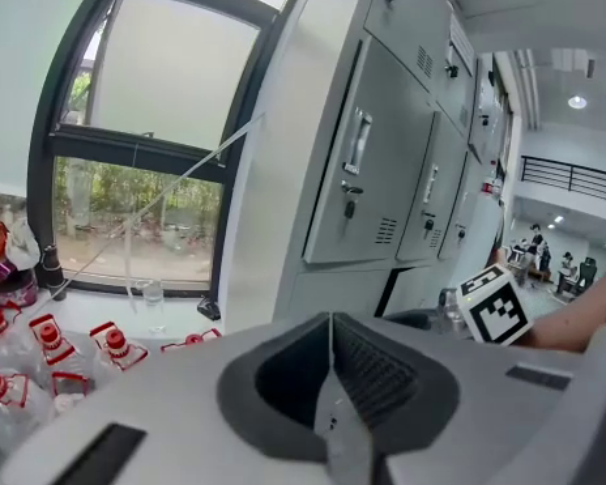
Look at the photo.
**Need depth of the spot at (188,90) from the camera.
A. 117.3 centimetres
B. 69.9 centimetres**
B

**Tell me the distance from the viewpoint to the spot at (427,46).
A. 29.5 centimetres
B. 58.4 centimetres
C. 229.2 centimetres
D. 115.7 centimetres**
A

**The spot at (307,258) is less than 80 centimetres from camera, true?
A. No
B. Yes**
B

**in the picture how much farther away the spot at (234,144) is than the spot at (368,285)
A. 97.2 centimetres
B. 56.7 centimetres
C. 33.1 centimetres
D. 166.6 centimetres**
C

